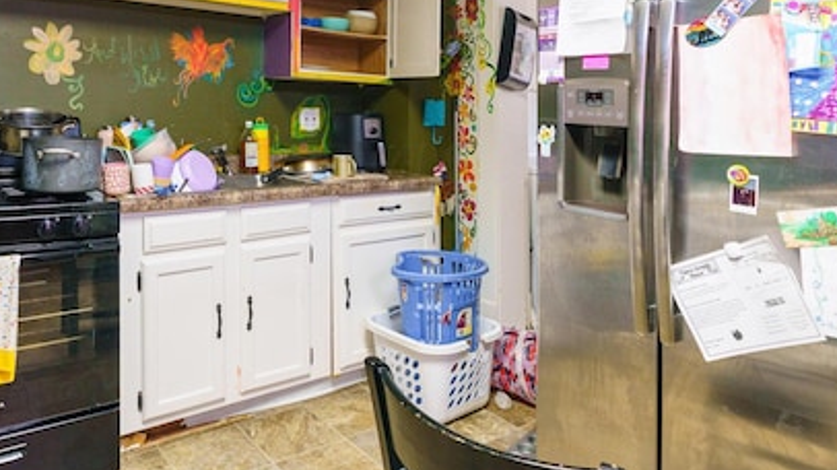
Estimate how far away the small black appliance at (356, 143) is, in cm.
351.0
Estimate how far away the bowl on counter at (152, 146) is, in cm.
279.7
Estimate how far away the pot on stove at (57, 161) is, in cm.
219.9
